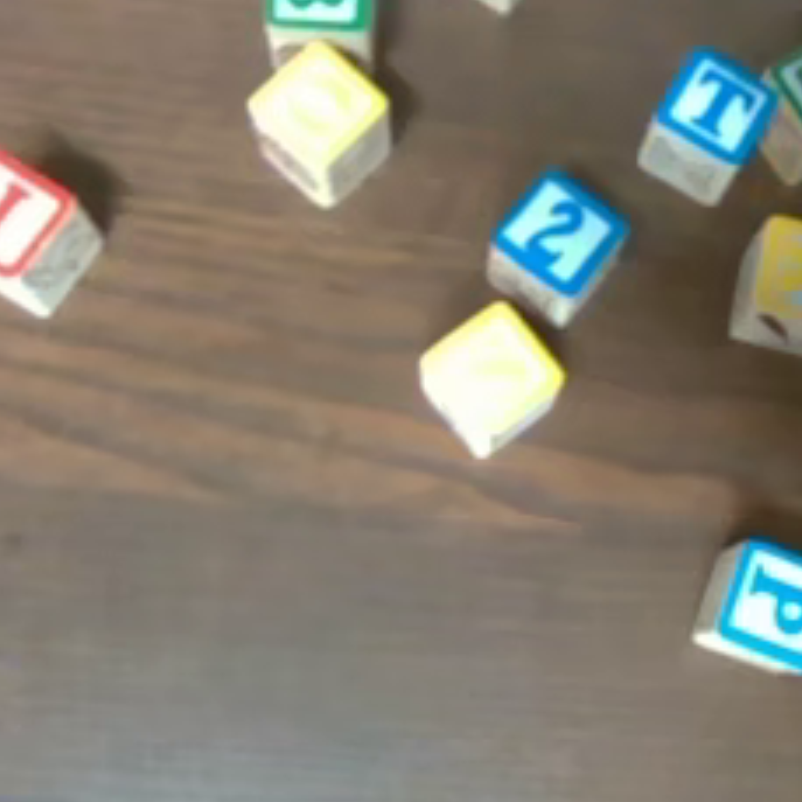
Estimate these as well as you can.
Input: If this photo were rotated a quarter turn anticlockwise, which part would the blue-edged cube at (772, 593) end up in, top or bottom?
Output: Top
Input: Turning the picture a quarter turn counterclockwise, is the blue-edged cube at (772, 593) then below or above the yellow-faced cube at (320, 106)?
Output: Above
